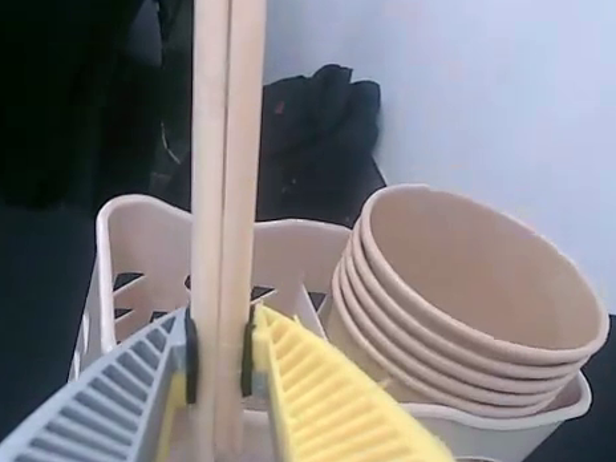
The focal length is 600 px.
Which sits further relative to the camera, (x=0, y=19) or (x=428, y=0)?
(x=428, y=0)

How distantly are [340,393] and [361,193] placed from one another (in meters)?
1.101

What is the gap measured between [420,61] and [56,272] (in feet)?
2.795

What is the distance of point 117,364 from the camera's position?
0.103m

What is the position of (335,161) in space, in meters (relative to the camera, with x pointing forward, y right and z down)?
(1.182, 0.053, -0.136)

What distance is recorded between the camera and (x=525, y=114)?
0.860 m

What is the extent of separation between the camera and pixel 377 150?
3.739ft

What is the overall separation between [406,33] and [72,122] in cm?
67.5

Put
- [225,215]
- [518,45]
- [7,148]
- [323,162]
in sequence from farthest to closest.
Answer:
[323,162]
[518,45]
[7,148]
[225,215]

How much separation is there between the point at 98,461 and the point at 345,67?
1.239m

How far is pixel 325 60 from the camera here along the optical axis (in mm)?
1323

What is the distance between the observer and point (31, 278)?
0.338 m

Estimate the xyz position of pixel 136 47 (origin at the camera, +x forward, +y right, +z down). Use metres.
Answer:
(0.749, -0.217, -0.232)

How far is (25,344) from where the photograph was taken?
0.305 metres

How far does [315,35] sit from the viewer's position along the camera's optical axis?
1368 mm

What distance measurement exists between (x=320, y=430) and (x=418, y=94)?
1.019m

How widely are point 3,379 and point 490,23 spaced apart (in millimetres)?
858

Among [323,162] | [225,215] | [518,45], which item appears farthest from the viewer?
[323,162]

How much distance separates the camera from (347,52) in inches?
49.63

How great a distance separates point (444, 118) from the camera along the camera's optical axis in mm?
999

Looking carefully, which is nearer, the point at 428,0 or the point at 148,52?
the point at 148,52

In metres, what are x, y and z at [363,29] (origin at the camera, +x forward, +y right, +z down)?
(1.218, 0.110, -0.403)

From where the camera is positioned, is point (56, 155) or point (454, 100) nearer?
point (56, 155)
